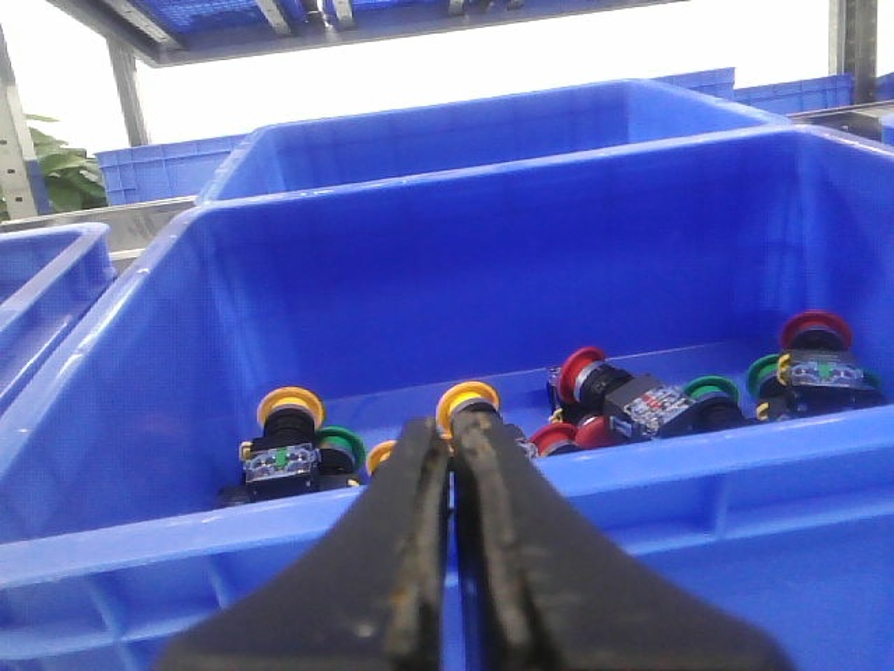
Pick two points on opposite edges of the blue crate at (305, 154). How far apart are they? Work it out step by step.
Actual size ≈ 43.0 cm
Opposite edges: (221, 166), (724, 101)
Size in pixels = √((724 − 221)² + (166 − 101)²) = 507 px
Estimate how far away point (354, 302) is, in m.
0.48
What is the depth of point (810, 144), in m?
0.45
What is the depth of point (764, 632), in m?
0.21
